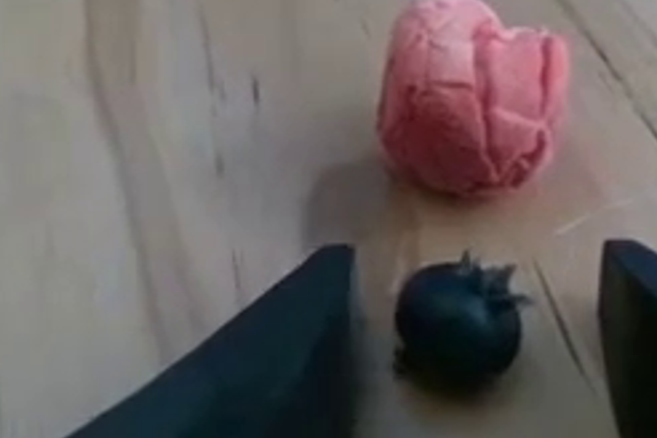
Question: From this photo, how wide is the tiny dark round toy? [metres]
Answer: 0.015 meters

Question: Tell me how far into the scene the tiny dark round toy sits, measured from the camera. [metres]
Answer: 0.103 meters

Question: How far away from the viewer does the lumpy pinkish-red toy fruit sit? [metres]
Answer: 0.114 meters

